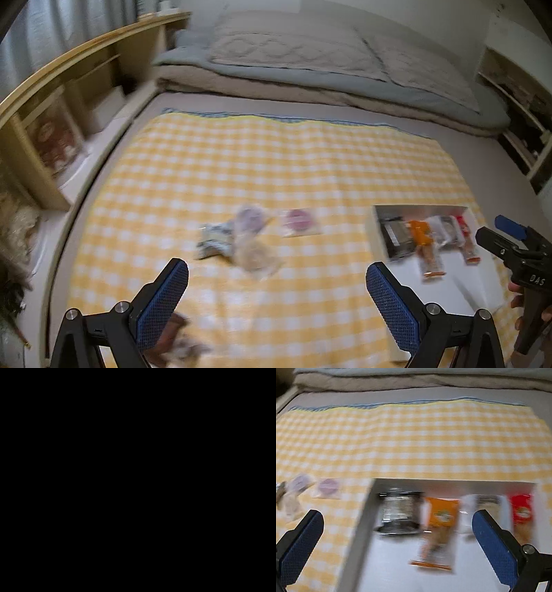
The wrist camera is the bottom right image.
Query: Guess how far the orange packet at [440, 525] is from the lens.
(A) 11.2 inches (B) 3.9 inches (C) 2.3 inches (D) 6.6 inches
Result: A
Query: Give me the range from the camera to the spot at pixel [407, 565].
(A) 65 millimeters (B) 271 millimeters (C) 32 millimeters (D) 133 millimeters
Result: B
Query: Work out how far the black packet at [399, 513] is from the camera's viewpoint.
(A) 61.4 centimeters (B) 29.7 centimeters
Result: B
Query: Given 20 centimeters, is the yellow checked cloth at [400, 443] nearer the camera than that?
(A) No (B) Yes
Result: A
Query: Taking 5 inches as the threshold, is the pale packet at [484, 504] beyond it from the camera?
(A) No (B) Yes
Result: B
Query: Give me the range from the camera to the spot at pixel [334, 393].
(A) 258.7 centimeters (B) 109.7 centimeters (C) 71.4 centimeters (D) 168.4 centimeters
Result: C
